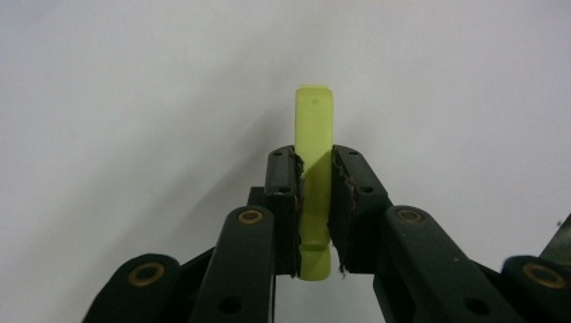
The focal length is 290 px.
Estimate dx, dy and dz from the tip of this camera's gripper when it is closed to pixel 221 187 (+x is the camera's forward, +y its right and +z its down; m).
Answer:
(0.035, -0.042, 0.006)

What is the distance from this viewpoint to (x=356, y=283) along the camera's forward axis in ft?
0.465

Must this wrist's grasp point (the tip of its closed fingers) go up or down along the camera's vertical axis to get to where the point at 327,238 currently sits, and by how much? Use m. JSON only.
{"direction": "down", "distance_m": 0.017}

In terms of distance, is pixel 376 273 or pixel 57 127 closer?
pixel 376 273

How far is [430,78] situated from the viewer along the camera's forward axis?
0.510 ft

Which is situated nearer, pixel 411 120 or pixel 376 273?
pixel 376 273

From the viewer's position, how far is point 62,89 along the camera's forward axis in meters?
0.154

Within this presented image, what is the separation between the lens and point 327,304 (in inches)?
5.53

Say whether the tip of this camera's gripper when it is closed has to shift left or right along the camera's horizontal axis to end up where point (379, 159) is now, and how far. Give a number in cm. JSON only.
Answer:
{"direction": "right", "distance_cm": 3.8}

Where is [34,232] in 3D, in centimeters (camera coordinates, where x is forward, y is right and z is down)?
(14.6, -12.6, 3.5)

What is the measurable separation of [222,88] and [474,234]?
148mm

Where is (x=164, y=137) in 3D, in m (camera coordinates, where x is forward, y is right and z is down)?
(0.151, -0.063, -0.012)

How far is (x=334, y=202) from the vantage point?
0.288 ft

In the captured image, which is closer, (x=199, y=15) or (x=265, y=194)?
(x=265, y=194)

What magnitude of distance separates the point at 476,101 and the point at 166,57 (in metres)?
0.167

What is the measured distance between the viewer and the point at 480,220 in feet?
0.477

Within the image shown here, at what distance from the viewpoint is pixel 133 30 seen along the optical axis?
0.158 meters

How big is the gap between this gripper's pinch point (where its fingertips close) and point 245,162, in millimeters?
48

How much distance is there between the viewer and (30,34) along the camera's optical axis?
158 mm

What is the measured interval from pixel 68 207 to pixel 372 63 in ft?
0.573

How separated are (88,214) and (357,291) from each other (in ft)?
0.458

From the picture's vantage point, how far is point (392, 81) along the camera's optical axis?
155 mm

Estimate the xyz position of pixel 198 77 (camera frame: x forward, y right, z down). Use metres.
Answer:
(0.155, -0.046, -0.045)

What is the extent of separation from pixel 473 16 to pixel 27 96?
0.805 feet

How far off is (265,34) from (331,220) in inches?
4.50
